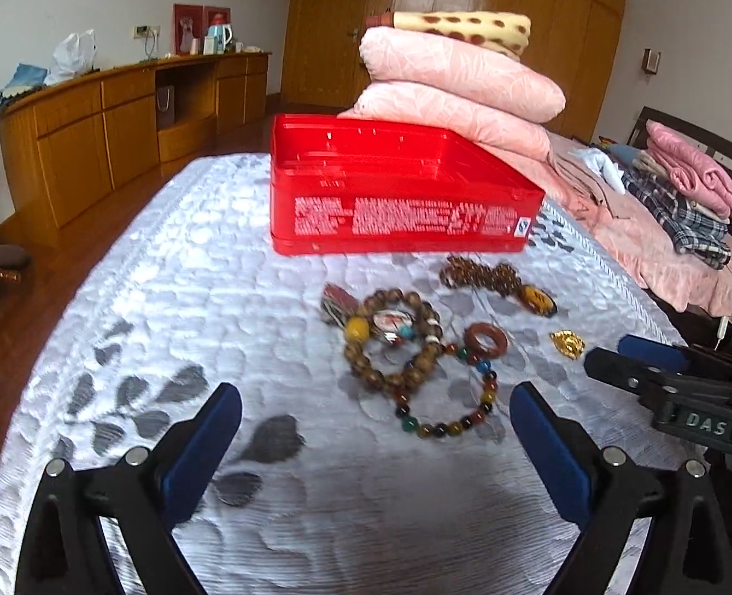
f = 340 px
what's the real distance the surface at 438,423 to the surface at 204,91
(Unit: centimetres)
243.0
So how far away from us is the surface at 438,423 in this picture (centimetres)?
16.0
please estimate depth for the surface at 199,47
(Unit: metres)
1.546
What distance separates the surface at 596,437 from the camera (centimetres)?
15.7
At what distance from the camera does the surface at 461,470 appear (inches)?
5.6
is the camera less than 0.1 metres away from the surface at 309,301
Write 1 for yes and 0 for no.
0
